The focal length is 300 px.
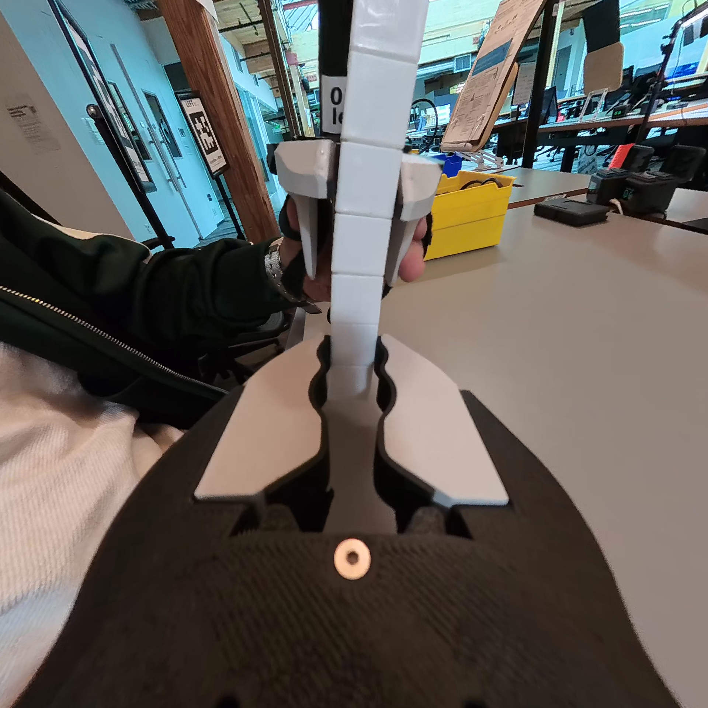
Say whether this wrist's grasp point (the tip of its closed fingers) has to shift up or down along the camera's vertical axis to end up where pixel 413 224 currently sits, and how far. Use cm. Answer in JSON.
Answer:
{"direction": "up", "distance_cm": 5.0}

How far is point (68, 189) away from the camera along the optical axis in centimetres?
293.9

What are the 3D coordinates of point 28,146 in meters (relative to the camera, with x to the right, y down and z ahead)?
(-2.972, -1.900, 2.716)

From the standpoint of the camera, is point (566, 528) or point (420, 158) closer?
point (566, 528)

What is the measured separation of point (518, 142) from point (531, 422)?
4.635m

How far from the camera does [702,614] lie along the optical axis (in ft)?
0.434

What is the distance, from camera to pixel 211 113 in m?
1.438

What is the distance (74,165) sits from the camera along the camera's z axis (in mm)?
2868

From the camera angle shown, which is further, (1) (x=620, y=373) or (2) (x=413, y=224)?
(1) (x=620, y=373)

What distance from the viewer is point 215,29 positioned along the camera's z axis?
136.7cm

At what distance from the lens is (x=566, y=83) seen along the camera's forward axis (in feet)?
15.887

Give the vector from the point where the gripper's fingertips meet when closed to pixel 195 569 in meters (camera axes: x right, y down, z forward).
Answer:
(-0.026, 0.042, -0.097)

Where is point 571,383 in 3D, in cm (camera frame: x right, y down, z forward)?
(18.4, 2.5, 25.0)

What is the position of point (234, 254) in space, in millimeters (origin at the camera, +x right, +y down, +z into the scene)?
(-124, -103, 308)

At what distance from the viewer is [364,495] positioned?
0.670 ft

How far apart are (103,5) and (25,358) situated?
18.823 feet

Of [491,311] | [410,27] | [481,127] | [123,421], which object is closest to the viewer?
[410,27]

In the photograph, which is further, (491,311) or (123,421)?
(491,311)

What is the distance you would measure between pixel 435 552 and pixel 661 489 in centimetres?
21.3

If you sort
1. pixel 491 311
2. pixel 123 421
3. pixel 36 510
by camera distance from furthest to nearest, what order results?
pixel 491 311 → pixel 123 421 → pixel 36 510

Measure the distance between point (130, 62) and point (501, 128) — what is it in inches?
182.69

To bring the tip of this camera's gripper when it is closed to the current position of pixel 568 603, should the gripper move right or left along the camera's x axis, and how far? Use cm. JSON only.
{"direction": "right", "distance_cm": 3.6}

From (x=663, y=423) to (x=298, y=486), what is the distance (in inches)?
10.56

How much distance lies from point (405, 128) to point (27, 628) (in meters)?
0.290

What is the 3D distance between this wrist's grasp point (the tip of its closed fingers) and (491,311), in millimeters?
277

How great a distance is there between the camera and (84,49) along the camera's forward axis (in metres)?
0.570

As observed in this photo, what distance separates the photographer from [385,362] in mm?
110
